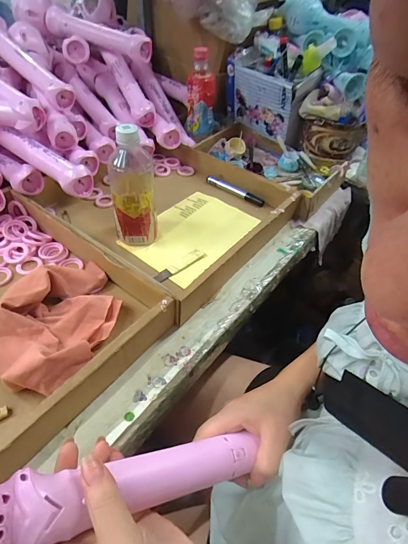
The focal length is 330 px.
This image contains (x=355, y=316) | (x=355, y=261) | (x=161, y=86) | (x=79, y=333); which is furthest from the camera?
(x=355, y=261)

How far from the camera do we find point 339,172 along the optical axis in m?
0.691

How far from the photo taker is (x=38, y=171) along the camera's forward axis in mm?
545

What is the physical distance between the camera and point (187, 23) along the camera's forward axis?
2.373 feet

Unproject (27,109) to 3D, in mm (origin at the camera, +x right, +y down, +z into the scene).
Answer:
(-273, -252, 518)

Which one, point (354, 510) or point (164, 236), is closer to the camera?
point (354, 510)

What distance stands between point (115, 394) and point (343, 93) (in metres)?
0.704

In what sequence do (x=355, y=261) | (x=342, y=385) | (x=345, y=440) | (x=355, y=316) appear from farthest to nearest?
(x=355, y=261), (x=355, y=316), (x=342, y=385), (x=345, y=440)

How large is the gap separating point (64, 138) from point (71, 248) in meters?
0.197

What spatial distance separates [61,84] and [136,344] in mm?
465

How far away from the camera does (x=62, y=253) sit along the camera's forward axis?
1.732 feet

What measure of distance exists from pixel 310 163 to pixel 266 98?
0.566ft

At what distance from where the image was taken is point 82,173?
507 millimetres

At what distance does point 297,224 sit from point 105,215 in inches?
14.14

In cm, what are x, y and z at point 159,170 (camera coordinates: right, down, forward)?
(-9.6, -22.0, 72.3)

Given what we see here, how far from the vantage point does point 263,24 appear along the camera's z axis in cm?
76.0

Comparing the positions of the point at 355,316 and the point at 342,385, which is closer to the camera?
the point at 342,385

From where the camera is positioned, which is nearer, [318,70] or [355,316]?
[355,316]

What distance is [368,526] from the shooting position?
205mm

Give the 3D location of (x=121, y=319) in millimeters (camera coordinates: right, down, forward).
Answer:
(-112, 65, 456)

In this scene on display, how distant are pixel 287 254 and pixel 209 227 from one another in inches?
5.65

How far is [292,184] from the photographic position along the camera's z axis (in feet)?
2.387

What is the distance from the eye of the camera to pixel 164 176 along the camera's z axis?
715 millimetres
